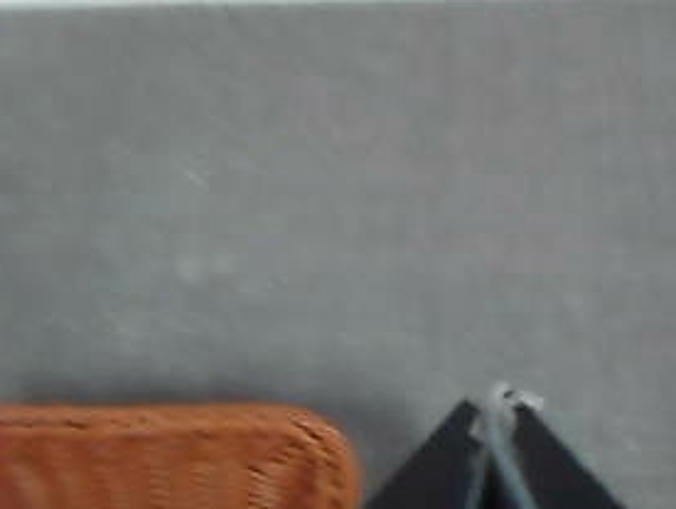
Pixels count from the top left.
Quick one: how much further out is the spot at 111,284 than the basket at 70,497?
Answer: 9.6 cm
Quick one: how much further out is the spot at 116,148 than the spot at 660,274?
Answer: 8.9 cm
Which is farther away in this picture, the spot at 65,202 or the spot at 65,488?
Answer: the spot at 65,202
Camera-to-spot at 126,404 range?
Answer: 53.6 cm
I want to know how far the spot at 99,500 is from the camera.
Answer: 47.9 cm
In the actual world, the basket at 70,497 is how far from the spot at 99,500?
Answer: 1.2 cm
